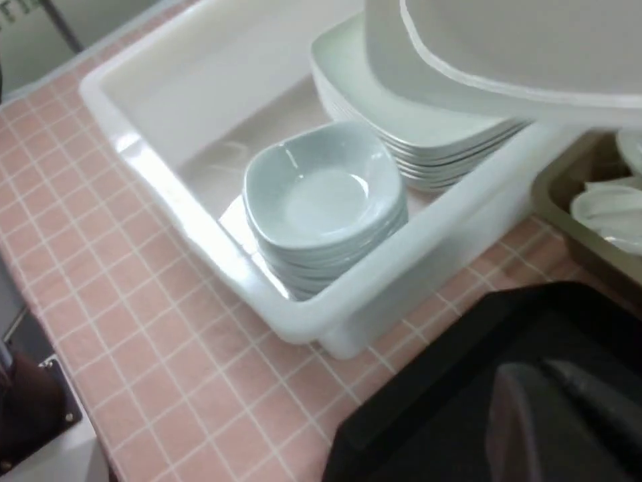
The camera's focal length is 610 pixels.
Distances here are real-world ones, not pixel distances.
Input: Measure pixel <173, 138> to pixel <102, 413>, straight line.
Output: ~12.1 inches.
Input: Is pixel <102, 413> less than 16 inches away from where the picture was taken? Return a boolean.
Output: False
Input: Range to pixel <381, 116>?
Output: ~23.1 inches.
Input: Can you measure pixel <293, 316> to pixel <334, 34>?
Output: ~14.7 inches.
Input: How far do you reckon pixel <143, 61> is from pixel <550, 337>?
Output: ~18.6 inches.
